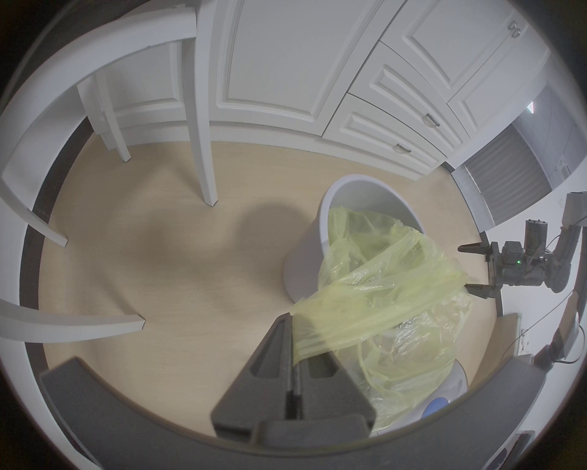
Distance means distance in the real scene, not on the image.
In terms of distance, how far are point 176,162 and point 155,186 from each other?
0.340 feet

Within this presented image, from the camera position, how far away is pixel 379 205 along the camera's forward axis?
266mm

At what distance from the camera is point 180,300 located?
275 millimetres

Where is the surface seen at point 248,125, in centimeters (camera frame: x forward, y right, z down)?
(43.0, -14.0, -35.0)

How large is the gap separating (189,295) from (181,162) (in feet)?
1.252

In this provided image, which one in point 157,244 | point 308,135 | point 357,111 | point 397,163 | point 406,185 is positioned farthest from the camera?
point 406,185

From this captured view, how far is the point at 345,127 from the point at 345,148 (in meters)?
0.112

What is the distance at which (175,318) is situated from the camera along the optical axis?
0.848ft

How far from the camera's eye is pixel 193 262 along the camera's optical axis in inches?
12.35

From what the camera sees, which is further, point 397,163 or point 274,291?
point 397,163

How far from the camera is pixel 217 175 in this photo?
1.368 feet

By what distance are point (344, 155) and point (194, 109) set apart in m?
0.604

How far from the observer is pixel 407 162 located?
0.669m

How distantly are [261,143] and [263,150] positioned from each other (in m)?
0.030

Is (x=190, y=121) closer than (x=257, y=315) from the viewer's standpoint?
Yes

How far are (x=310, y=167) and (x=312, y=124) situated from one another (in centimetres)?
15.1

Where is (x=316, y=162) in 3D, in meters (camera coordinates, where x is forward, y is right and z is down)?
(0.575, 0.092, -0.284)

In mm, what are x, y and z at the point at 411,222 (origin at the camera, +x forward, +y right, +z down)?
(246, 215, -23)

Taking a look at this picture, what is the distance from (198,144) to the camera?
0.212 metres

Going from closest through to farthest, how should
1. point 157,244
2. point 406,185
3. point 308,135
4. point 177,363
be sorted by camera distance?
point 177,363, point 157,244, point 308,135, point 406,185

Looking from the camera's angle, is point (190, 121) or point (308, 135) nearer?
point (190, 121)

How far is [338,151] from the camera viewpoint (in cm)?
59.0

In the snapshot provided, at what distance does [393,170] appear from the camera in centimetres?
74.0
